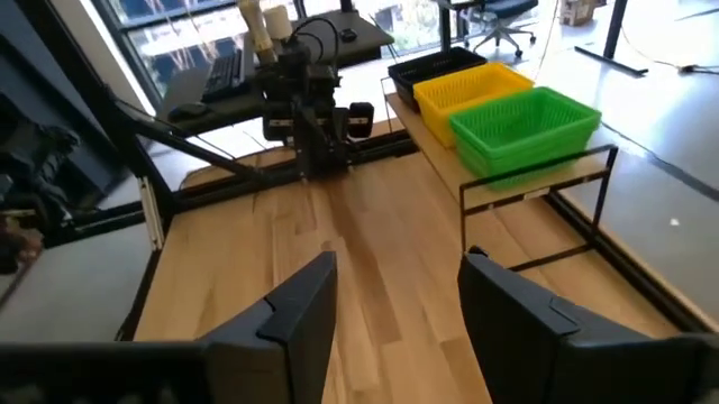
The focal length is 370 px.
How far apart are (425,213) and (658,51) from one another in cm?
350.4

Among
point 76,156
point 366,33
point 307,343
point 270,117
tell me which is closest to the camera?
point 307,343

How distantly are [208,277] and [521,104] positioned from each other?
1.916 feet

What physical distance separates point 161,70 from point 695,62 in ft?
14.987

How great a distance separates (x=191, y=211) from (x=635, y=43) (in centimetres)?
390.8

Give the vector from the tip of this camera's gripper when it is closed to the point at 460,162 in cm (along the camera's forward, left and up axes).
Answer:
(42.3, -12.6, 7.7)

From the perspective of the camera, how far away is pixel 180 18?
131.58 inches

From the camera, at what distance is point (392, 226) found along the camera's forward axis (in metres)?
0.669

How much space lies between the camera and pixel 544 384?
6.4 centimetres

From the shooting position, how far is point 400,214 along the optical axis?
0.691m

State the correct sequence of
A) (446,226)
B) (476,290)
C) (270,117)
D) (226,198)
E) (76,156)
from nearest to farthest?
1. (476,290)
2. (270,117)
3. (446,226)
4. (226,198)
5. (76,156)

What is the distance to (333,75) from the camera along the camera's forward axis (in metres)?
0.598

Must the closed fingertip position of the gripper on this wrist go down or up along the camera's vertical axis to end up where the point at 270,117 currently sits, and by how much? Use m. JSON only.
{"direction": "up", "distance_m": 0.155}

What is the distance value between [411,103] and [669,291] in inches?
18.65

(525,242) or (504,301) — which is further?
(525,242)

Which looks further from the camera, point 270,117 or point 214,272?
point 214,272

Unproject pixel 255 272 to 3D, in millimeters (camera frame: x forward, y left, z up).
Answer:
(636, 193, -122)

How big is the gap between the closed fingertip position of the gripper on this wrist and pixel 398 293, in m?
0.461

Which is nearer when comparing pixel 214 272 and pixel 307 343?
pixel 307 343

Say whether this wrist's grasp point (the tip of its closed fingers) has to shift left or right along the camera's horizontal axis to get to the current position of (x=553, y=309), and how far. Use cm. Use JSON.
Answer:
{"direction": "right", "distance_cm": 2.5}

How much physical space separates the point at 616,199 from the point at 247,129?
1761 millimetres

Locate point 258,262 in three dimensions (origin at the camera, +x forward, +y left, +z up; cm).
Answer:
(65.5, 19.3, -10.7)

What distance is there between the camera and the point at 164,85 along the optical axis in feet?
11.919

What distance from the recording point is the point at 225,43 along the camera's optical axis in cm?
353.6

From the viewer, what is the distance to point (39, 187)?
2.394 feet

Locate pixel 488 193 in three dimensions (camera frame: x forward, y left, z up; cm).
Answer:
(45.6, -15.2, 1.1)

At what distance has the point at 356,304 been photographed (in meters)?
0.548
